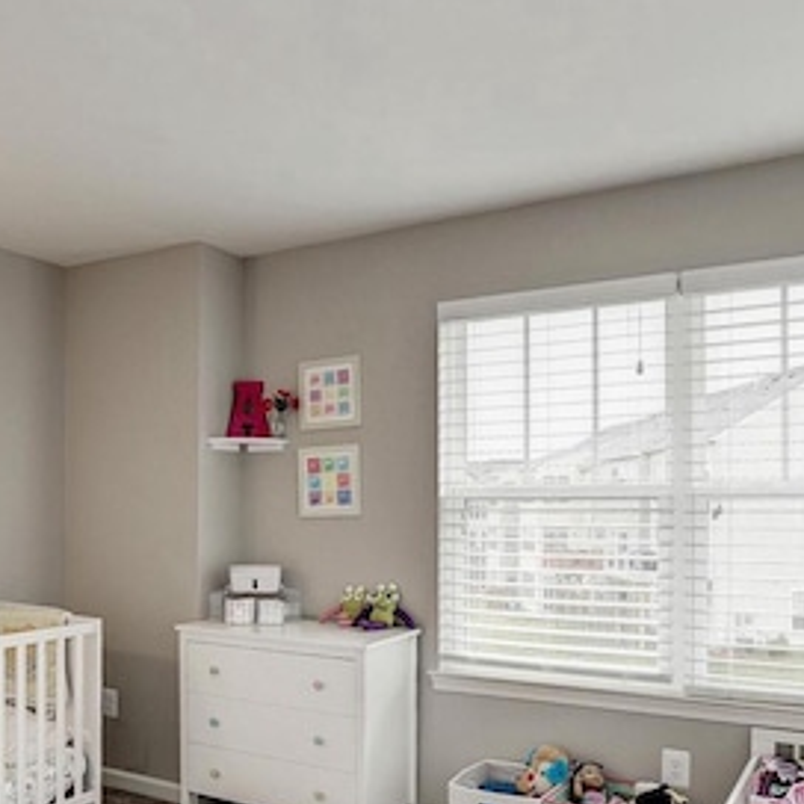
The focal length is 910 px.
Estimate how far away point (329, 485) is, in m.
3.730
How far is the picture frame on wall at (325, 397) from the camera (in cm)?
372.7
